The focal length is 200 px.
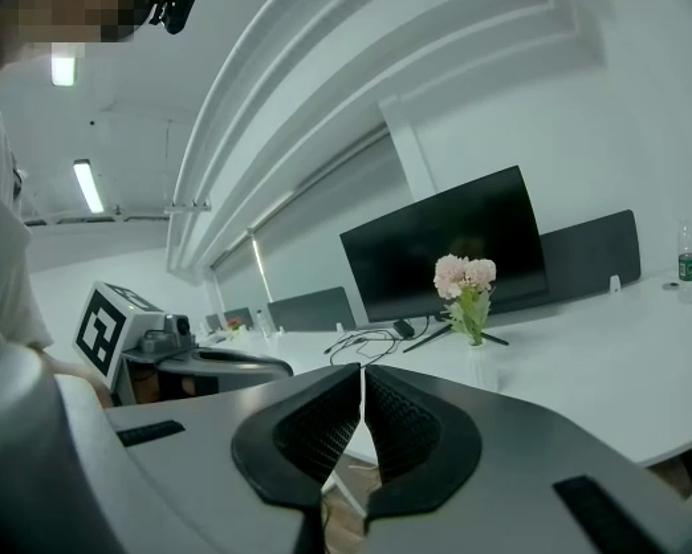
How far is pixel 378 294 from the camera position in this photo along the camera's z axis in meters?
0.713

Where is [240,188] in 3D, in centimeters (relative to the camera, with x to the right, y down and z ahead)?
(-90.0, -72.9, 151.2)

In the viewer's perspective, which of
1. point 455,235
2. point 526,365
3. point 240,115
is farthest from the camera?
point 240,115

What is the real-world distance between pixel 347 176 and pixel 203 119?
885mm

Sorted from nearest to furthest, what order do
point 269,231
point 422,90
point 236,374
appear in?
point 236,374
point 422,90
point 269,231

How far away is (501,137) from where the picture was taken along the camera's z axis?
50.2 centimetres

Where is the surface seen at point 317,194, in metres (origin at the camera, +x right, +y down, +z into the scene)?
(-0.206, -0.578, 1.335)

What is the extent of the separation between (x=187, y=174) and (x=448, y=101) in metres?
1.629

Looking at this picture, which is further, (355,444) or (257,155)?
(257,155)

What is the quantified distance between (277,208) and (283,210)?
55 mm

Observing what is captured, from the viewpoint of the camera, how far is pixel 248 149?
122.3cm

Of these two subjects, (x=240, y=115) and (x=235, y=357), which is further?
(x=240, y=115)

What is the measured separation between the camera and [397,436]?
75 mm

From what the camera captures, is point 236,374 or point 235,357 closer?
point 236,374

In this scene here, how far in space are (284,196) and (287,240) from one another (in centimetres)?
36.3

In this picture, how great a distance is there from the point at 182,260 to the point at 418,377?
3991 mm

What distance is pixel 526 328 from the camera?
46.0cm

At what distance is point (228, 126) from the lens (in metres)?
0.915

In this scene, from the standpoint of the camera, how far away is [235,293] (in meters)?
2.640

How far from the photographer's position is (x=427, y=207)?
53.6 centimetres

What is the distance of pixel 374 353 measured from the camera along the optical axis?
722 millimetres

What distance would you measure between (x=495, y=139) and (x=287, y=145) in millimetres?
1194

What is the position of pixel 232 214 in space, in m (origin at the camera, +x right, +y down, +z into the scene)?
(-1.147, -0.616, 1.833)
